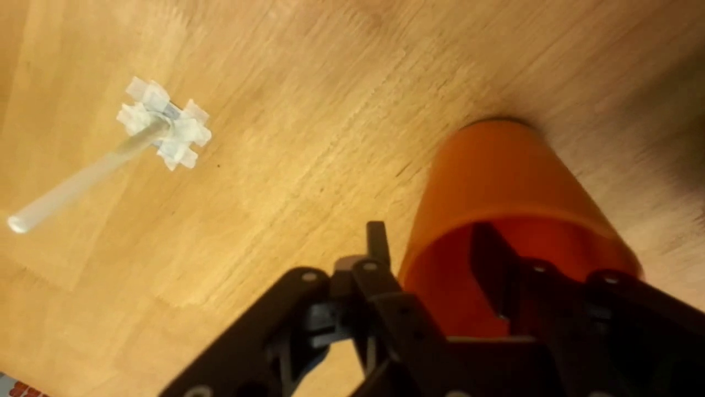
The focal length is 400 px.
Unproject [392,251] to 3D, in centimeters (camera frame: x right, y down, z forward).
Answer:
(2.3, 3.1, 24.6)

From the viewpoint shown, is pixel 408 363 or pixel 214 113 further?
pixel 214 113

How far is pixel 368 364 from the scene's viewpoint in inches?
4.33

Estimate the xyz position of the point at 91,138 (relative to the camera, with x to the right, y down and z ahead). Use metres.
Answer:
(-0.156, -0.037, 0.240)

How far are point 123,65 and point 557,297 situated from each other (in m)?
0.223

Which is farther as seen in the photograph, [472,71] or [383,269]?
[472,71]

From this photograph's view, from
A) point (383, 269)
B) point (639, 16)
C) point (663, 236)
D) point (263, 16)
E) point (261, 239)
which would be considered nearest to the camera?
point (383, 269)

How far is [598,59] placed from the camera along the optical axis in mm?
168

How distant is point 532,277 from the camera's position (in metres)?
0.121

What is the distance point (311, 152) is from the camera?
0.218 m

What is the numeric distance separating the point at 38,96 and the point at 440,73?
0.224m

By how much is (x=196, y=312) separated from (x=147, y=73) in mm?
190

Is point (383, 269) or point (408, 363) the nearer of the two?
point (408, 363)

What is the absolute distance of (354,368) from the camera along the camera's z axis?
0.322m

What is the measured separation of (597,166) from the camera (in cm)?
19.3

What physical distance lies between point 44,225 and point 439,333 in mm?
318

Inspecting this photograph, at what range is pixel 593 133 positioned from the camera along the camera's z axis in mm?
185

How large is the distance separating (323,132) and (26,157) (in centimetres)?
20.1

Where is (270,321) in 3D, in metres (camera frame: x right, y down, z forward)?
(-0.021, 0.030, 0.099)

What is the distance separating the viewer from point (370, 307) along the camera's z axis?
103 millimetres

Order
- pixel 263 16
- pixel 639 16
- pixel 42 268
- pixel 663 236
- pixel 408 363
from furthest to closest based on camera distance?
pixel 42 268 → pixel 663 236 → pixel 263 16 → pixel 639 16 → pixel 408 363

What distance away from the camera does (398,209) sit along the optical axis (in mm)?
228

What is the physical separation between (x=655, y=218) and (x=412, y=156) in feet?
0.409
